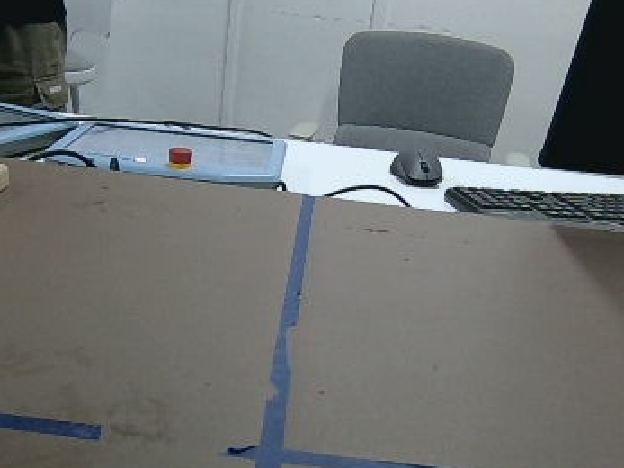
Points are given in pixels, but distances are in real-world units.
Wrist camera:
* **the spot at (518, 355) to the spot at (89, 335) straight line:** 23.5 cm
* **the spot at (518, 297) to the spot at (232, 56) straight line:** 215.3 cm
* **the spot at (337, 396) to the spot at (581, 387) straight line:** 13.7 cm
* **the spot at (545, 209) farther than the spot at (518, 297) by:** 54.4 cm
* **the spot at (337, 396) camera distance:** 39.6 cm
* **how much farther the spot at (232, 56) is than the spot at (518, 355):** 212.2 cm
